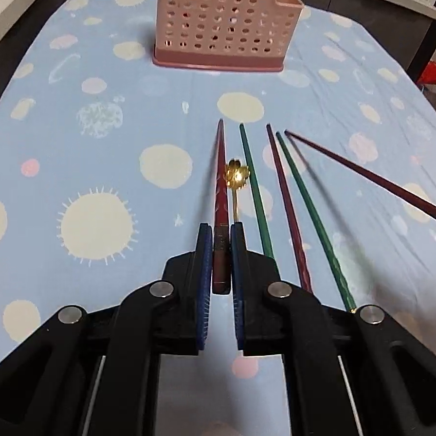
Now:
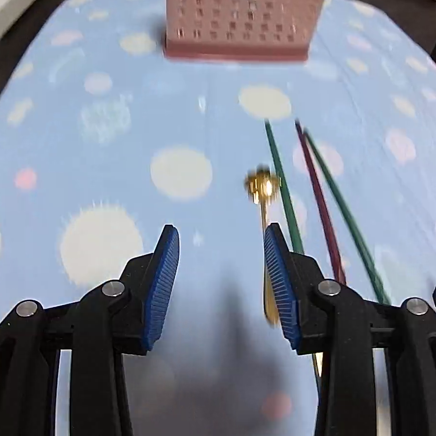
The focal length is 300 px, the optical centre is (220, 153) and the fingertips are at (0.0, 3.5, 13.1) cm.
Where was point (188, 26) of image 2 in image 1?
[175, 37]
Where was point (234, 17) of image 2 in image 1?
[216, 31]
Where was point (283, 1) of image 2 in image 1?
[262, 17]
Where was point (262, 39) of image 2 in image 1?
[241, 50]
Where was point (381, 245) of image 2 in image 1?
[339, 232]
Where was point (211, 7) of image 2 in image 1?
[197, 21]
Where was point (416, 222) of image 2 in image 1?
[374, 214]
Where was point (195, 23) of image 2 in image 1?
[182, 35]
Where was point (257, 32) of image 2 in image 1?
[237, 44]
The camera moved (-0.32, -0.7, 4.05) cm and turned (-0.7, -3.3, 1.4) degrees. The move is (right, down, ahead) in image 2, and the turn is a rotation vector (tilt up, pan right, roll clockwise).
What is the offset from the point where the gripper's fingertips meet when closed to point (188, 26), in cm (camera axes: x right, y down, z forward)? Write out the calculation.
In image 1: (175, 37)
Lens distortion: too large to triangulate
Depth by eye: about 31.0 cm
Right of the camera: about -3.6 cm
Down from the camera: about -14.0 cm
From the fingertips = (right, down, depth) - fingertips = (-3.6, -14.0, 31.0) - (0.0, 3.5, 13.1) = (-3.6, -17.5, 17.9) cm
Would the fingertips close on that exact spot? no
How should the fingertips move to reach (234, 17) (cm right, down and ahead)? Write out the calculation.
In image 1: (216, 31)
Lens distortion: noticeable, but triangulation still works here
Corrected for the turn = (216, 31) rotated by (0.7, 3.3, -1.4) degrees = (230, 27)
Shift in y = 27 - 17 = 10 px
Pixels from centre = 27 - 153 = -126 px
Depth = (focal length * move down - pixels from centre * move ahead) / shift = (300 * (-0.7) - (-126) * 4.05) / 10 = (-210 - (-510.3)) / 10 = 300.3 / 10 = 30.0 cm
Right of the camera: about 1.5 cm
Down from the camera: about -14.6 cm
From the fingertips = (right, down, depth) - fingertips = (1.5, -14.6, 30.0) - (0.0, 3.5, 13.1) = (1.5, -18.1, 16.9) cm
Would the fingertips close on that exact spot? no
